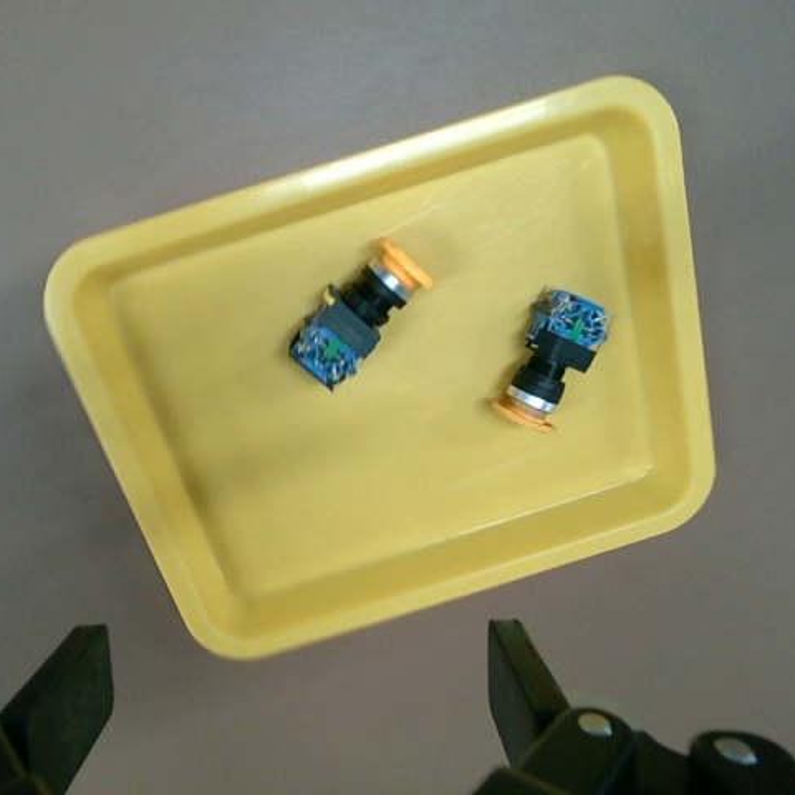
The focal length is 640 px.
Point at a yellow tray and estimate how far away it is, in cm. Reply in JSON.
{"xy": [308, 512], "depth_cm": 39.9}
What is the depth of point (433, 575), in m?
0.396
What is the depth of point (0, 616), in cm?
40.2
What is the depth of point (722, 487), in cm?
41.5
